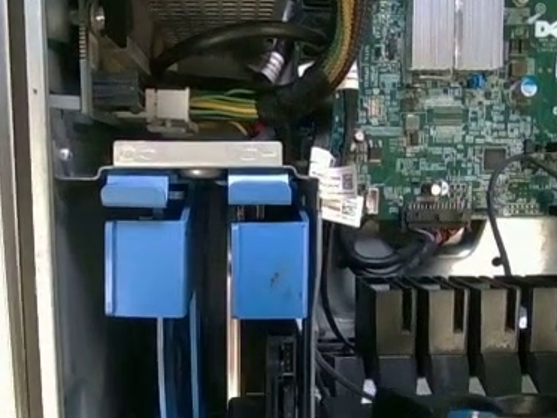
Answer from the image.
**Question:** Camera-wise, the point at [318, 15] or the point at [156, 35], which is closer?
**Answer:** point at [156, 35]

**Question:** 0.56 meters: is the point at [495, 94] farther than that from the camera? Return a boolean.
**Answer:** false

**Question:** When you look at this picture and think about how far things are from the camera, which would you say is nearer, the point at [503, 311] or the point at [299, 63]?
**Answer:** point at [503, 311]

**Question:** Can you tell how far the point at [253, 48] is from the camera? I need it in meters. Roughly is fine. Just the number.
**Answer:** 0.29

**Question:** Estimate, in the real 3D scene, the distance from the point at [318, 15] to the point at [503, 311]. I need it in meters. Roughly is fine. Just the number.
**Answer:** 0.16

**Question:** Measure the straight-line distance from the point at [299, 63] to the point at [495, 94]. I need it in meters. Roughly is fine. Just the number.
**Answer:** 0.10

**Question:** Is distance camera to the point at [275, 348] smaller than 0.08 meters? Return a boolean.
**Answer:** false

